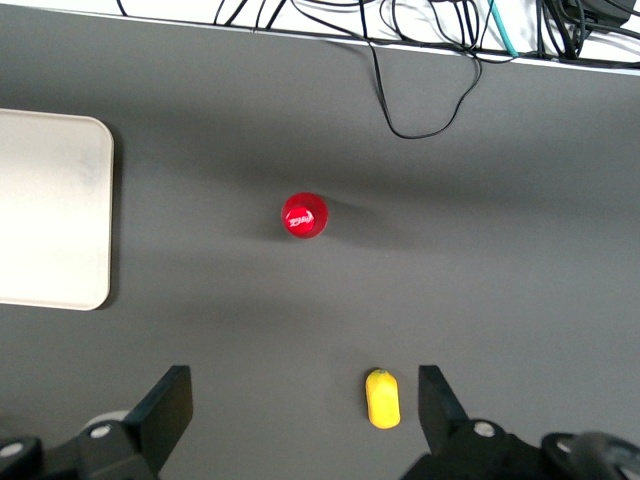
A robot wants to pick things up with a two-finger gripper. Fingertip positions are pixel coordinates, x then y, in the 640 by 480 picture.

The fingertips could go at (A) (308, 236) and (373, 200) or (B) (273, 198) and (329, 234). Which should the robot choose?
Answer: B

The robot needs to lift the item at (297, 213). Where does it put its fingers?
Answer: [[284, 192], [325, 237]]

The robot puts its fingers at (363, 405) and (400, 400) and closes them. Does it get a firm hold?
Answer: Yes

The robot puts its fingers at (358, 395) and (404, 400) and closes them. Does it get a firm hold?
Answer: Yes

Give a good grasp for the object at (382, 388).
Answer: [[359, 397], [402, 392]]

